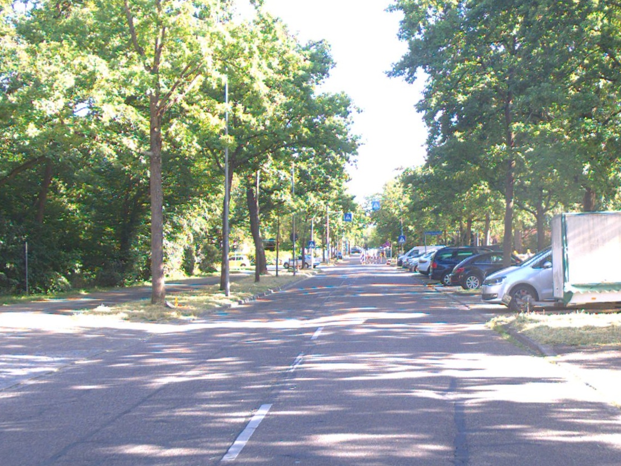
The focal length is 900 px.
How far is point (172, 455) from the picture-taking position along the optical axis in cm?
746

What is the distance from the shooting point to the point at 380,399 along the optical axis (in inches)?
379

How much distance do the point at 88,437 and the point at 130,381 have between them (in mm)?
4223

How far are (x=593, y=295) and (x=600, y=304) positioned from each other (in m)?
0.43

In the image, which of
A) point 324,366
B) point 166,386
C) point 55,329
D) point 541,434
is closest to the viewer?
point 541,434

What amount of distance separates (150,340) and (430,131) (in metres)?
20.2

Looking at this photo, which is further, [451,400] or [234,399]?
[234,399]

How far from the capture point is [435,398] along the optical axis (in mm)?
9742

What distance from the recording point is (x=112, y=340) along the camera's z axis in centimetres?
1885

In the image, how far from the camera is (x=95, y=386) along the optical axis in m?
12.2

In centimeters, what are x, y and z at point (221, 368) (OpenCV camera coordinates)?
(-129, 188, 1330)

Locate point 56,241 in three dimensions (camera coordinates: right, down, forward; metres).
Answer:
(-10.99, 0.38, 40.63)

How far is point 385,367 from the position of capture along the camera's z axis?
12322 mm

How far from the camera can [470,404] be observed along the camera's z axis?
30.6 feet

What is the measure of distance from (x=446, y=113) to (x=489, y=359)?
2319 centimetres

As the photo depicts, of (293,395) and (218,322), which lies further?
(218,322)

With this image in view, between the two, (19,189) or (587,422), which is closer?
(587,422)

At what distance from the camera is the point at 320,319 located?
2251cm

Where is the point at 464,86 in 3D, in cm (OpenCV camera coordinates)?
(612, -554, 3559)

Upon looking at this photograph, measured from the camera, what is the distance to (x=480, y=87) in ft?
101

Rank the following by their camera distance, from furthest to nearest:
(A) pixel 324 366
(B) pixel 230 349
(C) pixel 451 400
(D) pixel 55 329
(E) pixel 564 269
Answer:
1. (D) pixel 55 329
2. (E) pixel 564 269
3. (B) pixel 230 349
4. (A) pixel 324 366
5. (C) pixel 451 400

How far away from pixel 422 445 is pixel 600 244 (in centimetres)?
1361

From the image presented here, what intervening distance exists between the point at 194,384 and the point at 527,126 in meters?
30.1
